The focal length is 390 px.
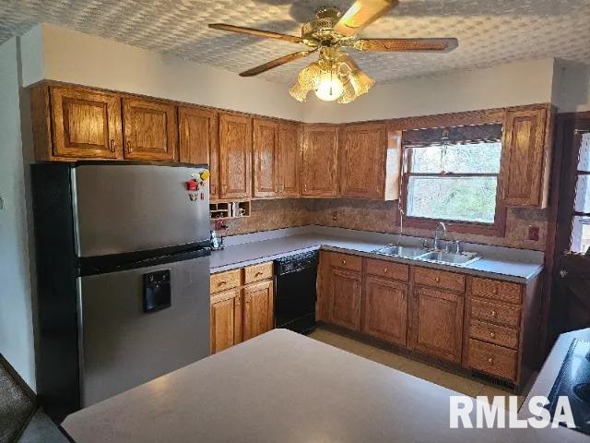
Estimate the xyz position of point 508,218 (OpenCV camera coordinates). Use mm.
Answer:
(1801, -27, 3277)

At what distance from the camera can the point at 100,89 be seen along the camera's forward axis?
2518 mm

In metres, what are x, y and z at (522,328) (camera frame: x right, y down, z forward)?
(1.61, 0.76, 2.76)

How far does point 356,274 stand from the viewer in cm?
359

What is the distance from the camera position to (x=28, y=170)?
2.49 meters

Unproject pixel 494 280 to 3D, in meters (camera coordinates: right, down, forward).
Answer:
(1.46, 0.43, 2.84)

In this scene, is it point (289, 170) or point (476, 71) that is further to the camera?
point (289, 170)

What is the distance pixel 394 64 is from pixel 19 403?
3642mm

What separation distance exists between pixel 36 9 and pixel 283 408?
2350 mm

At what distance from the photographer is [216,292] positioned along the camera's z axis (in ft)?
9.50

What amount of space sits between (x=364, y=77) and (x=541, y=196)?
1.82 metres

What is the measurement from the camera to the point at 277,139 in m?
3.79

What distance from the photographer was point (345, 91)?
6.56 ft

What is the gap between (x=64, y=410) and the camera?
7.64 ft

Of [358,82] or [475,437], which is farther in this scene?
[358,82]

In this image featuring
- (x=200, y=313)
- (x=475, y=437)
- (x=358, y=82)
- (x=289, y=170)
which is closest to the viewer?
(x=475, y=437)

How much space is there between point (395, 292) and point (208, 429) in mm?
2673

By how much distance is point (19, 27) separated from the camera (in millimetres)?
2289

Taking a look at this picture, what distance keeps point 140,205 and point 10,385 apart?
180 centimetres

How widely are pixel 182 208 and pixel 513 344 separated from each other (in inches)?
99.3

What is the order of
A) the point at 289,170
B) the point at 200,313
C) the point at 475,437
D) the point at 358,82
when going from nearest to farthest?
1. the point at 475,437
2. the point at 358,82
3. the point at 200,313
4. the point at 289,170

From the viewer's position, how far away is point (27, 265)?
2.59 meters

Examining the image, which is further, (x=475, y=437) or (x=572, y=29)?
(x=572, y=29)
